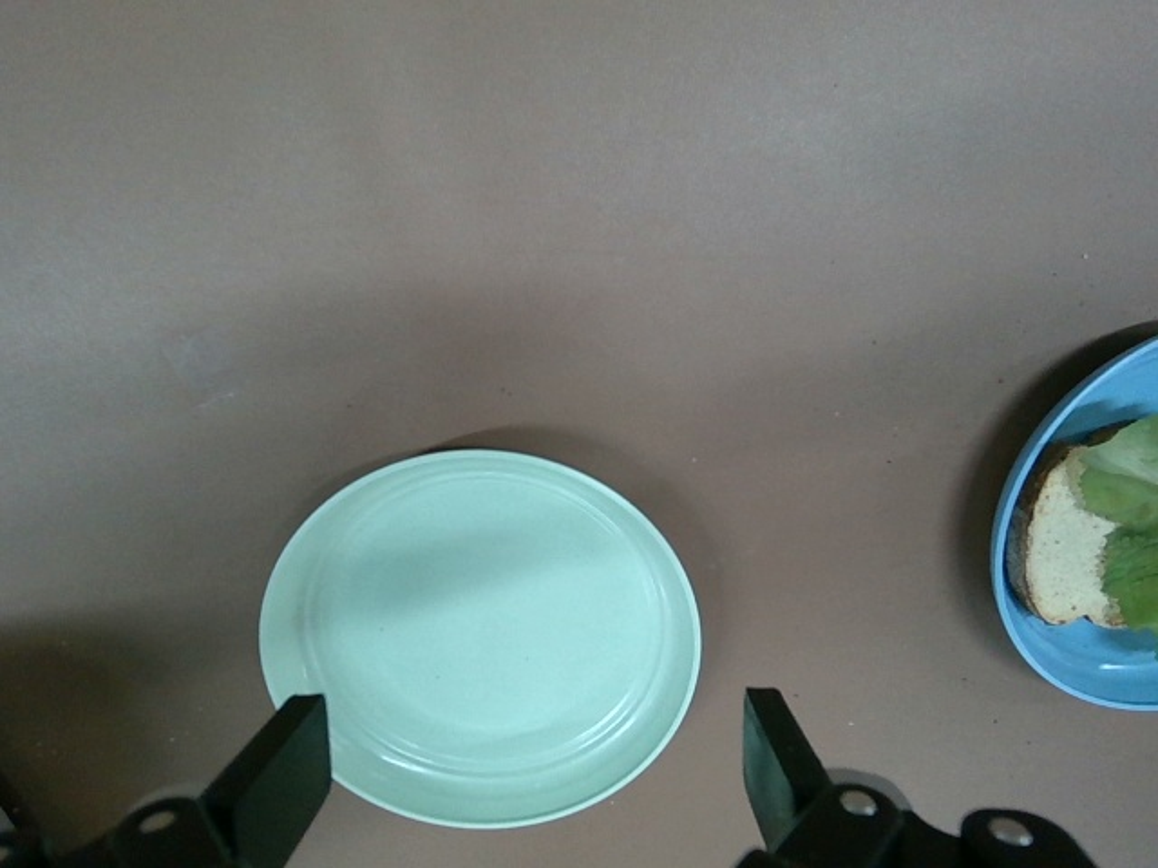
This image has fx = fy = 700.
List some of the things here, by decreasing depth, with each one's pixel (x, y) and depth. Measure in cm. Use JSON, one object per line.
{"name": "blue plate", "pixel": [1093, 664], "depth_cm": 35.5}
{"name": "mint green plate", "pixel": [491, 639], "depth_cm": 34.0}
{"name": "bread slice", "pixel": [1055, 550], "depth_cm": 32.6}
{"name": "green lettuce leaf", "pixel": [1129, 501], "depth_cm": 30.8}

